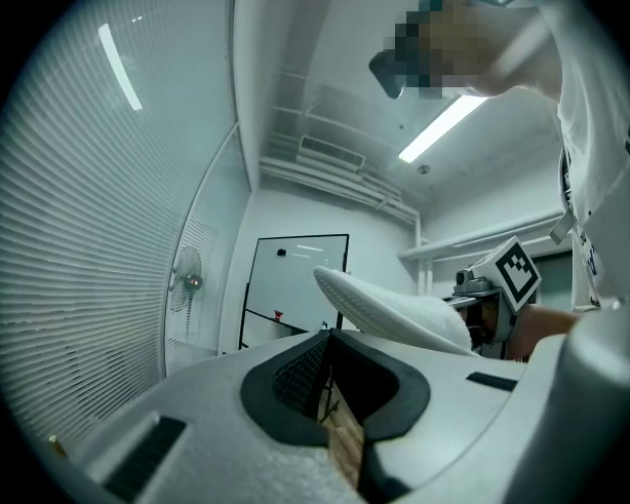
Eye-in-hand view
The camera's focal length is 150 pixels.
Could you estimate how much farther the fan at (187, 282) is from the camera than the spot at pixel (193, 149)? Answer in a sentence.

The fan at (187, 282) sits 0.24 meters further back.

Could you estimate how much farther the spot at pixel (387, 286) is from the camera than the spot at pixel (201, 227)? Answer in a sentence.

The spot at pixel (387, 286) sits 1.49 meters further back.

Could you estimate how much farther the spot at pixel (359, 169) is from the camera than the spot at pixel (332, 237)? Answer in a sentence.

The spot at pixel (359, 169) sits 0.80 meters further back.

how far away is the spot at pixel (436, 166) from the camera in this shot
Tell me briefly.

Roughly 1.90 meters.

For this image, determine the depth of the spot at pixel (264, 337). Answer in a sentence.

I'd say 1.91 meters.

